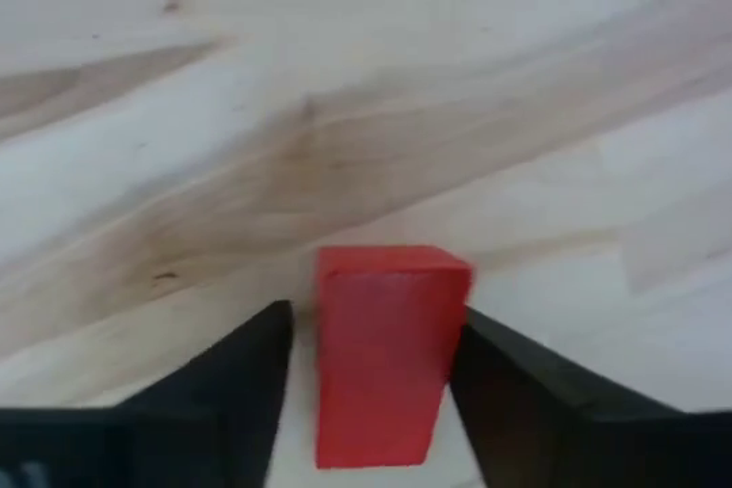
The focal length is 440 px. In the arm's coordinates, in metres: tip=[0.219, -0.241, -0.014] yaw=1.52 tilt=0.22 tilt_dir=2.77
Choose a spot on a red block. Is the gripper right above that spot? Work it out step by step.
Red block: pixel (388, 339)
Going straight down, the gripper lands at: (369, 321)
Gap right in the picture ~ 0.000 m
Gap up in the picture ~ 0.003 m
Picture right, in the arm's axes = (cos(yaw), sin(yaw)) = (cos(1.52), sin(1.52)) = (0.051, 0.999)
Picture up, in the arm's axes = (-sin(yaw), cos(yaw)) = (-0.999, 0.051)
Move = gap right * picture right + gap up * picture up = 0.000 * (0.051, 0.999) + 0.003 * (-0.999, 0.051) = (-0.003, 0.000) m
New position = tip + move = (0.219, -0.241) + (-0.003, 0.000) = (0.216, -0.241) m
Length of the move = sqrt((-0.003)**2 + 0.000**2) = 0.003 m
Lined up (within 0.02 m)? 0.003 < 0.02, so yes
